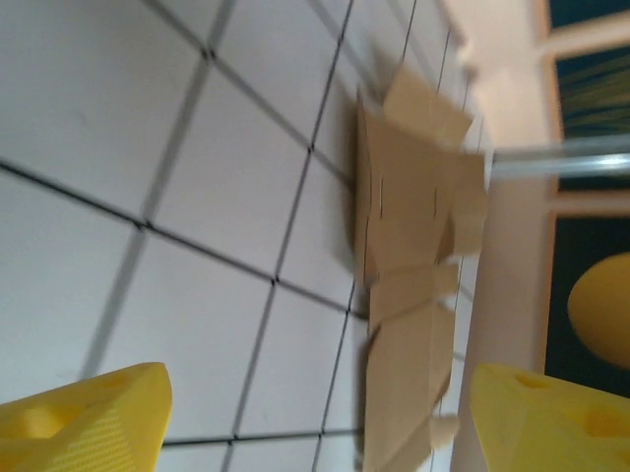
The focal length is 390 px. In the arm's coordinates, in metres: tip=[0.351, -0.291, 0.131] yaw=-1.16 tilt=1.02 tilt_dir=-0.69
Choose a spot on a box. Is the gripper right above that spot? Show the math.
Box: at (420, 191)
Spot straight below the gripper: (80, 308)
Offset right in the image ≈ 0.371 m
Offset up in the image ≈ 0.064 m
Image right, in the arm's axes = (cos(yaw), sin(yaw)) = (cos(-1.16), sin(-1.16)) = (0.399, -0.917)
Image up, in the arm's axes = (-sin(yaw), cos(yaw)) = (0.917, 0.399)
Move = offset right × image right + offset up × image up = 0.371 × (0.399, -0.917) + 0.064 × (0.917, 0.399) = (0.207, -0.315) m
Target = tip + move = (0.351, -0.291) + (0.207, -0.315) = (0.558, -0.606) m
Length of the move = √(0.207² + (-0.315)²) = 0.377 m
Lined up (within 0.02 m)? 0.377 ≥ 0.02, so no
